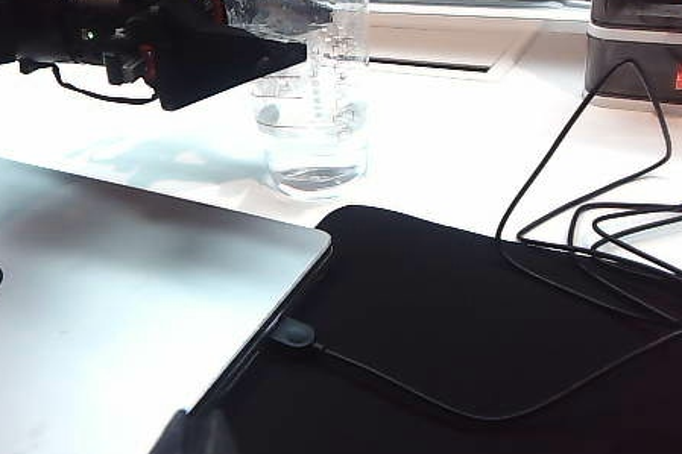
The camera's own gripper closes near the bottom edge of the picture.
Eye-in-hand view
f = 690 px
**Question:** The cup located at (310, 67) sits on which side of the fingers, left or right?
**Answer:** right

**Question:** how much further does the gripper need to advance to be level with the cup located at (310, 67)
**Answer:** ~29.9 cm

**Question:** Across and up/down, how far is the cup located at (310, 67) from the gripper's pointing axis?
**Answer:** 2.8 cm to the right, 7.1 cm down

